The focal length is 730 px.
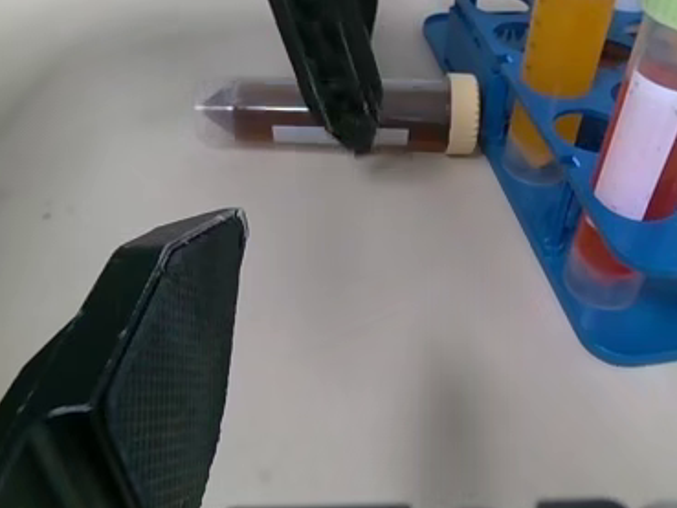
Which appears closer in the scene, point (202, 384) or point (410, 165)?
point (202, 384)

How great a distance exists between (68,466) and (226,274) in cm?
3.7

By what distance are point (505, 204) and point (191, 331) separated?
22.9cm

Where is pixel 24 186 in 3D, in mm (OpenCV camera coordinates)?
(-121, -27, 292)

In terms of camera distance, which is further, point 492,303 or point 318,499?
point 492,303

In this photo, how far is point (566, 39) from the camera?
251mm

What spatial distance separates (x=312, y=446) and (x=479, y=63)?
0.180m

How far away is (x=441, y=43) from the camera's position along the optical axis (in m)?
0.377

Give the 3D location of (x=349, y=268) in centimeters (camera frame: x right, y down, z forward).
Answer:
(0.4, 0.5, 26.4)

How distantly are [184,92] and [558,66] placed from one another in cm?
17.5

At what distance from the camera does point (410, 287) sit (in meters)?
0.259

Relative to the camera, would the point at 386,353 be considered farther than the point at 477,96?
No

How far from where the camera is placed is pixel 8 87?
1.127ft

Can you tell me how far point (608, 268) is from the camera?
23.1cm

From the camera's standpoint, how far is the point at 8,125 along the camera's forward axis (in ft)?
1.054

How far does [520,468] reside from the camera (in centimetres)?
20.7

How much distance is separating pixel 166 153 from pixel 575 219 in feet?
0.552

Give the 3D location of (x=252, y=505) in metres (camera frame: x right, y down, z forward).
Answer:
(-0.022, 0.066, 0.198)

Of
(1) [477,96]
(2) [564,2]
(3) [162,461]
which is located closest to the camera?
(3) [162,461]

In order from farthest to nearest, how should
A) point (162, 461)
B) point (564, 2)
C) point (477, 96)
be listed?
point (477, 96) > point (564, 2) > point (162, 461)

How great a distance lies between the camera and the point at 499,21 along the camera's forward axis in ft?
1.020

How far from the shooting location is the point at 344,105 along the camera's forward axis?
0.894 ft

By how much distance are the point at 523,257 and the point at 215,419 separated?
0.202 metres
